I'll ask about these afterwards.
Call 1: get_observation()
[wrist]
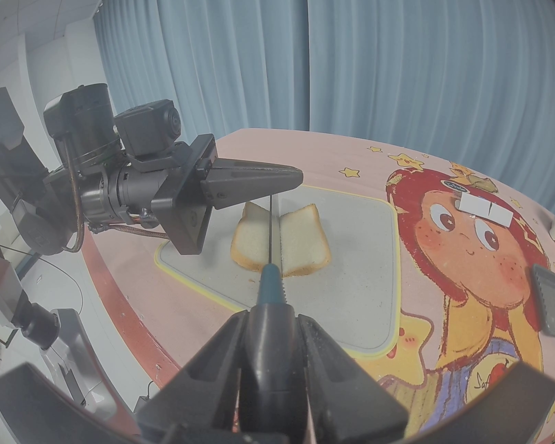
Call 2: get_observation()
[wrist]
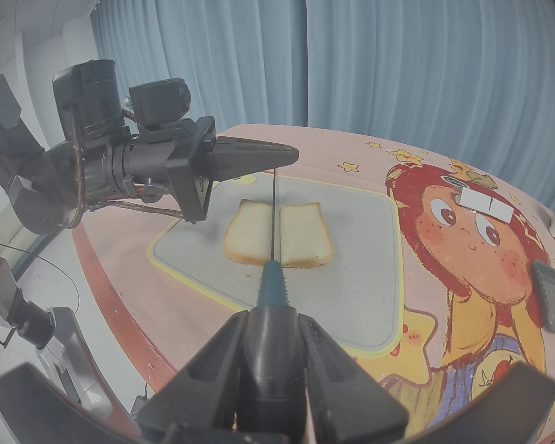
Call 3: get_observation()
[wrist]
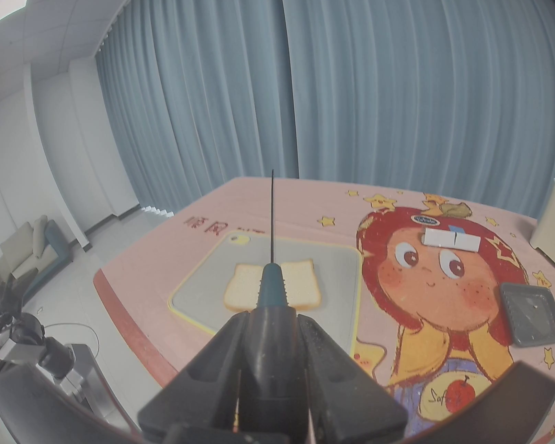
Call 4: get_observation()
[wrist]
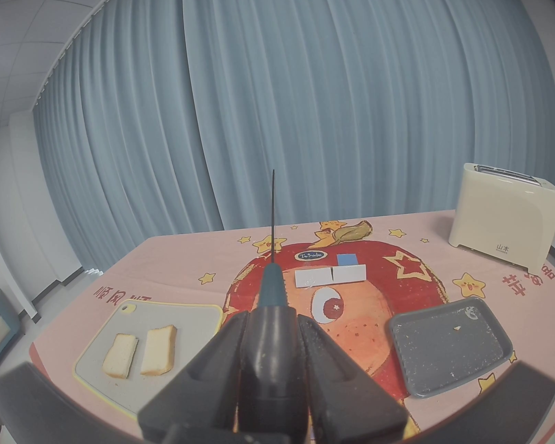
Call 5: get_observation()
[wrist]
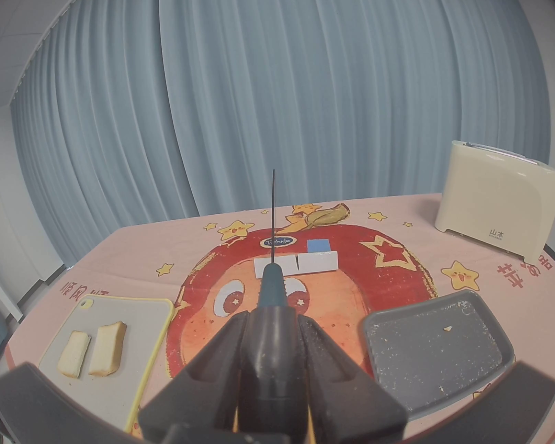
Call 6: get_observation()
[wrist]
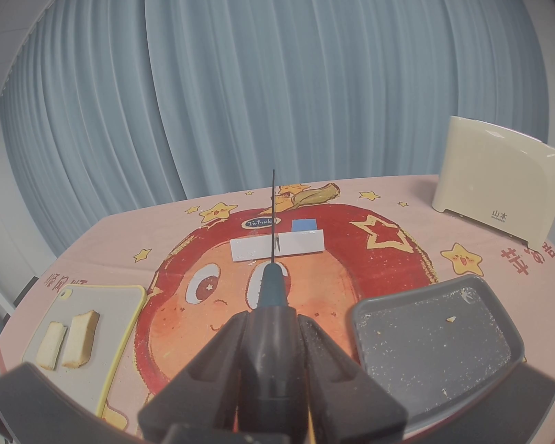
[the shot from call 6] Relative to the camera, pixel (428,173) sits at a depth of 83 cm.
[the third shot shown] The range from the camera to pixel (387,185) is 90 cm.
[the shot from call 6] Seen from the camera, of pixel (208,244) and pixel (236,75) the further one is pixel (236,75).
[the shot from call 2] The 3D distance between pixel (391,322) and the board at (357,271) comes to 5 cm.
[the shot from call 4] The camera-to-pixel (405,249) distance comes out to 32 cm.
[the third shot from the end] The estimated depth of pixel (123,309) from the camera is 27 cm.
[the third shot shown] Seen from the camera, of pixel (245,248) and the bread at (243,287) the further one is pixel (245,248).
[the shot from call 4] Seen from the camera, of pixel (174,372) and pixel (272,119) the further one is pixel (272,119).
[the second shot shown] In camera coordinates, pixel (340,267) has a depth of 15 cm.
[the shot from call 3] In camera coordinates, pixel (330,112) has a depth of 83 cm.
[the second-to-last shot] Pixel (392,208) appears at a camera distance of 37 cm.
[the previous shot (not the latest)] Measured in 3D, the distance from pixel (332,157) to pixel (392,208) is 56 cm.
